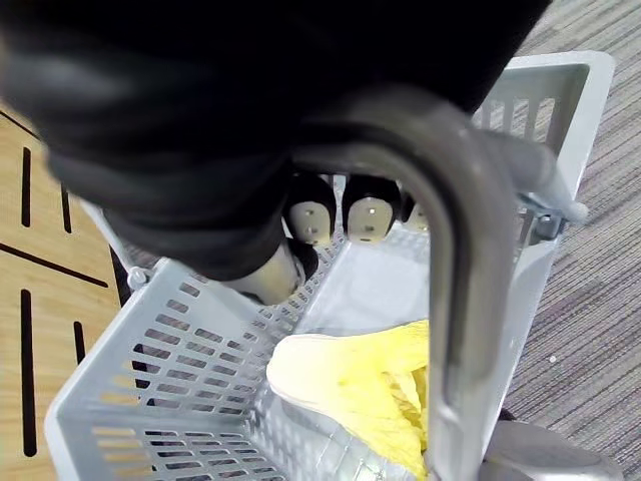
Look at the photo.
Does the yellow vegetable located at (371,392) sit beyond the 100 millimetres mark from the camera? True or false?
True.
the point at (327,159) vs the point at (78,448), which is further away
The point at (78,448).
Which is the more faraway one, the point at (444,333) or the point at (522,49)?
The point at (522,49).
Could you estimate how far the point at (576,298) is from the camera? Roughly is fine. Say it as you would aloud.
Five hundred one millimetres.
